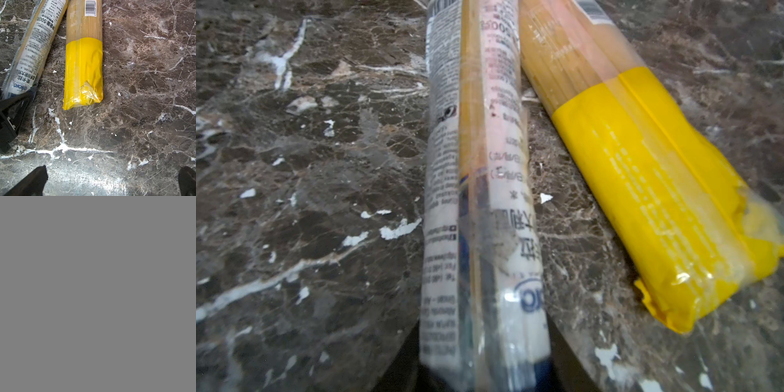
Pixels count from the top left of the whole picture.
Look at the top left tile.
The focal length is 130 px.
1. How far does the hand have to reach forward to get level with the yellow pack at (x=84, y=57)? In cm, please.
Something like 20.4 cm.
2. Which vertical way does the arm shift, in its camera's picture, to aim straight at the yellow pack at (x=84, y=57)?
I'd say up.
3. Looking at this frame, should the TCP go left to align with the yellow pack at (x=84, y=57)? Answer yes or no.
yes
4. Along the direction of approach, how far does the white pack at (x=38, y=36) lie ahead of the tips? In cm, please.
22.4 cm or so.
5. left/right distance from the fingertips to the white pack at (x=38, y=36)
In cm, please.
Roughly 14.0 cm left for the white pack at (x=38, y=36).
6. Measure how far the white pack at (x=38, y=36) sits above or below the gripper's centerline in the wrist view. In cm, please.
Approximately 7.0 cm up.
